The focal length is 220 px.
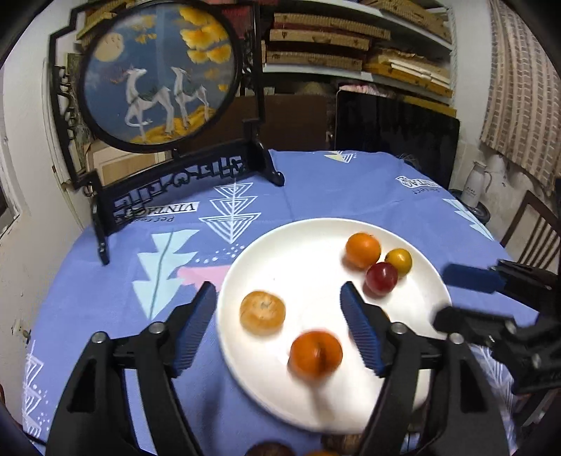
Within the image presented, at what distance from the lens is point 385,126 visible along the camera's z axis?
991mm

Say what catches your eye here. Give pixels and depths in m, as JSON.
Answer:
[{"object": "yellow fruit", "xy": [399, 260], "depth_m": 0.224}, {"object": "white plate", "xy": [305, 246], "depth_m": 0.283}, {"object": "blue-clothed bench", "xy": [333, 186], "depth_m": 0.443}]

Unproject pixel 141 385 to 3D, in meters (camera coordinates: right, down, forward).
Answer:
(-0.042, 0.048, 0.043)

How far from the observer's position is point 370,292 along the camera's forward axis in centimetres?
23.1

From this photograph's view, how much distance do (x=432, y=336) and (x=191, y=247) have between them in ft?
1.11

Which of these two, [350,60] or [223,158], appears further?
[350,60]

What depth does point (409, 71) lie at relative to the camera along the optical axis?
0.83m

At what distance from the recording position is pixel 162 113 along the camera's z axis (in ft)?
0.96

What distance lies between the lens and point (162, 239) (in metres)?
0.32

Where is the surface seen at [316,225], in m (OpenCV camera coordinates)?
(0.053, -0.007, 0.290)

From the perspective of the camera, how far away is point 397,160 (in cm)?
58.1

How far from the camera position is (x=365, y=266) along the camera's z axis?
237 millimetres

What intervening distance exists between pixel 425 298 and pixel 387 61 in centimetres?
128.9

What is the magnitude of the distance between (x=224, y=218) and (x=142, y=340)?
30.5cm

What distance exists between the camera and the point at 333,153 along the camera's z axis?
1.986ft

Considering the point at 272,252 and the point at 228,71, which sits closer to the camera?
the point at 272,252

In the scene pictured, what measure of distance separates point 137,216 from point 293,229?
1.013ft

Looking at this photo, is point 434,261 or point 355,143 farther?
point 355,143
